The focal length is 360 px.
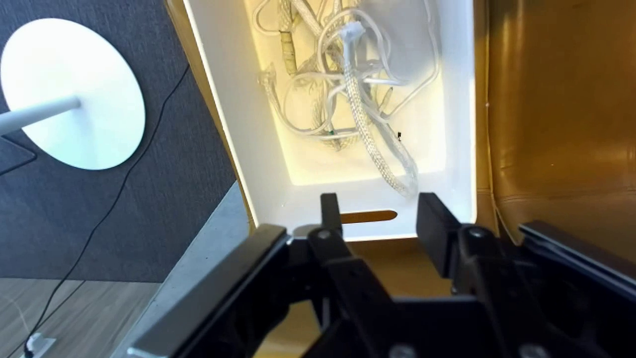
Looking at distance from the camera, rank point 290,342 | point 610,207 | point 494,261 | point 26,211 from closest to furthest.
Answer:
1. point 494,261
2. point 290,342
3. point 610,207
4. point 26,211

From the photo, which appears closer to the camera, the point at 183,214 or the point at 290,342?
the point at 290,342

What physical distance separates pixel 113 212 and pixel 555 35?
1.733 m

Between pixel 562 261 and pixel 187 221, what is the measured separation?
1645 millimetres

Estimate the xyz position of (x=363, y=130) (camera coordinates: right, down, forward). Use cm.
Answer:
(7.4, -8.0, 58.9)

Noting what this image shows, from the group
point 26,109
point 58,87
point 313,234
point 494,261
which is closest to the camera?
point 494,261

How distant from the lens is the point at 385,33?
1.731 feet

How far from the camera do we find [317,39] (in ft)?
1.779

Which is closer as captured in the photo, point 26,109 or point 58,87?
point 26,109

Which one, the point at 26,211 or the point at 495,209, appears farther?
the point at 26,211

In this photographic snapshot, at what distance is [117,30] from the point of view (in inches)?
52.07

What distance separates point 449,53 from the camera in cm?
47.0

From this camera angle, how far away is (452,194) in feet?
1.701

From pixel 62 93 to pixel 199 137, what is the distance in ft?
1.844

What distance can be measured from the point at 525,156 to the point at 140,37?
1.314 meters

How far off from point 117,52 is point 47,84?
13.49 inches

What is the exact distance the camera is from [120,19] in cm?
130.8

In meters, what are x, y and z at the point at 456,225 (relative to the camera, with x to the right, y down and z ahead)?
(0.051, 0.017, 0.135)

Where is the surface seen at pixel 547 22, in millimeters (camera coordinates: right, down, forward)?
(313, -214, 497)

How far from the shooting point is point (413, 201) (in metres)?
0.530

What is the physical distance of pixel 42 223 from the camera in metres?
1.739

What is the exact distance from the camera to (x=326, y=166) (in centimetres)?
62.9

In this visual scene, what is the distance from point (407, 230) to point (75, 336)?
1.698m
